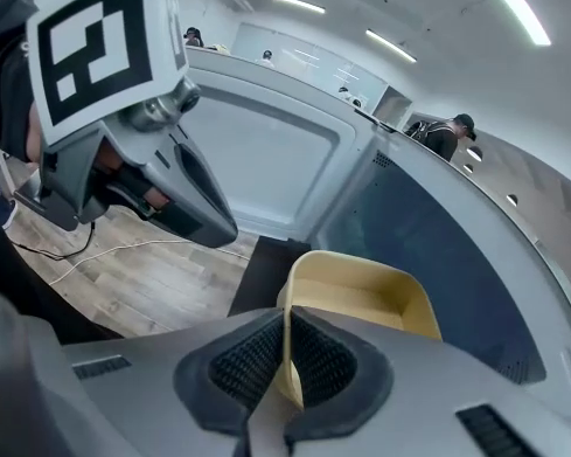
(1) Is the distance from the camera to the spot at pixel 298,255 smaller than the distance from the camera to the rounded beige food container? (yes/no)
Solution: no
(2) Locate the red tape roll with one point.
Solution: can't see any red tape roll
